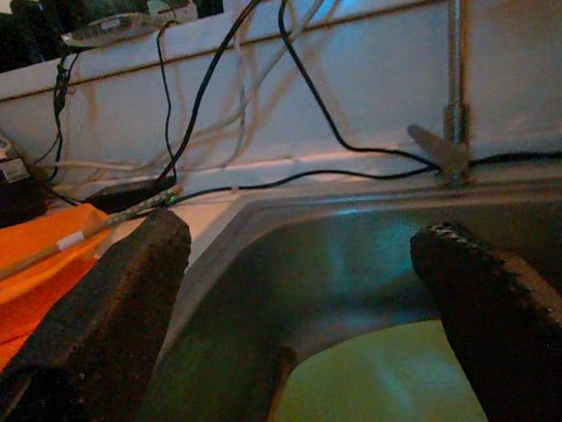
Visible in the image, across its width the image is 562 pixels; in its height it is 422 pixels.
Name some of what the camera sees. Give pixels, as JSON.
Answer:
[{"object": "green plate", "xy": [395, 377]}]

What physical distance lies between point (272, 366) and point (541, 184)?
0.345m

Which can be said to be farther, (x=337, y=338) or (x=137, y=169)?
(x=137, y=169)

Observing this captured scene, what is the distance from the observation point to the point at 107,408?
0.058m

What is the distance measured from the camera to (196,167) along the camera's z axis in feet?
1.803

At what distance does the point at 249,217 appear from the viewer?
1.433ft

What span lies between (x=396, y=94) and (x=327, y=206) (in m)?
0.160

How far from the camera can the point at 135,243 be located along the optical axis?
7.7 cm

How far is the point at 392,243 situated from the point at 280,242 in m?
0.129

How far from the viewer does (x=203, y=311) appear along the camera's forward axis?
0.296 meters

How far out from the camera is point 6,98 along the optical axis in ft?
1.918

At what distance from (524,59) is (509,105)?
0.050m

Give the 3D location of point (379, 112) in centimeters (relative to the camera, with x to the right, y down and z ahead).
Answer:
(12.5, -11.6, 44.1)

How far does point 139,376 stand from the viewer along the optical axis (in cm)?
6.8

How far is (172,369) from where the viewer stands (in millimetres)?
244

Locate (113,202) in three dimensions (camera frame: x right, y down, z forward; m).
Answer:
(-0.260, -0.002, 0.542)

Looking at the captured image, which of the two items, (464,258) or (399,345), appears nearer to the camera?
(464,258)

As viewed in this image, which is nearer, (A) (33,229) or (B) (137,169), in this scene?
(A) (33,229)
